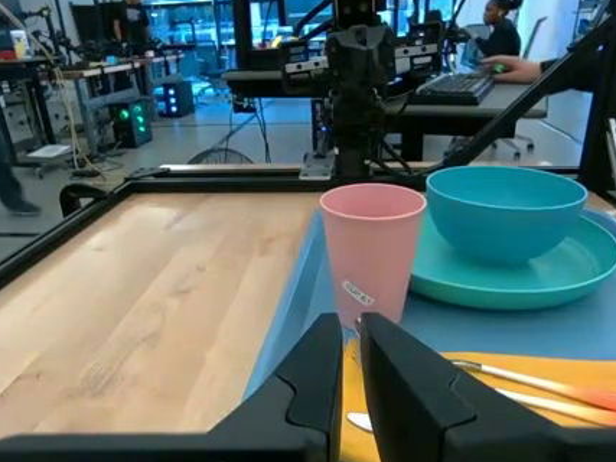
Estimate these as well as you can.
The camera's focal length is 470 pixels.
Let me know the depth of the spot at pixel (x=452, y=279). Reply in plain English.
Looks like 0.462 m.
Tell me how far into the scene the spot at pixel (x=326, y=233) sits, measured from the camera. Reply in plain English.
Maybe 0.371 m.
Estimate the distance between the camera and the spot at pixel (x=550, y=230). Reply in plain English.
0.435 m or so.
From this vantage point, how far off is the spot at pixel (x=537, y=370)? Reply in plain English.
0.329 m.
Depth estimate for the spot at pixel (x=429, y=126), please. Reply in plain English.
It's about 1.132 m away.
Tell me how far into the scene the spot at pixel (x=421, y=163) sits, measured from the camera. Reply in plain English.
0.843 m or so.
